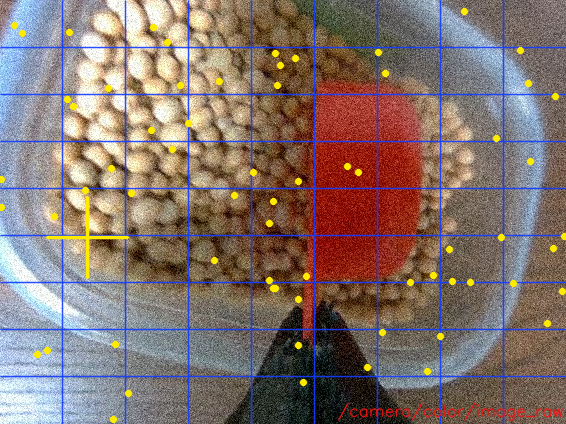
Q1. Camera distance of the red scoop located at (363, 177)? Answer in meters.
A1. 0.100

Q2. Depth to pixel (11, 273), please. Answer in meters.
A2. 0.080

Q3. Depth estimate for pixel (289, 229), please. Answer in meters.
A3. 0.127

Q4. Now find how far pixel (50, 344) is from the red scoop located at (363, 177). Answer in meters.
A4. 0.132

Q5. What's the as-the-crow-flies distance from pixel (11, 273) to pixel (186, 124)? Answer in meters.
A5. 0.055

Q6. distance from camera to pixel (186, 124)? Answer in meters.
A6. 0.109

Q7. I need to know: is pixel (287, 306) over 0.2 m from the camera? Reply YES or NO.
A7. NO

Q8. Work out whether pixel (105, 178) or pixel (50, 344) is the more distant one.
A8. pixel (50, 344)

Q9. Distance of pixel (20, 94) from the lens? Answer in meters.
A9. 0.082

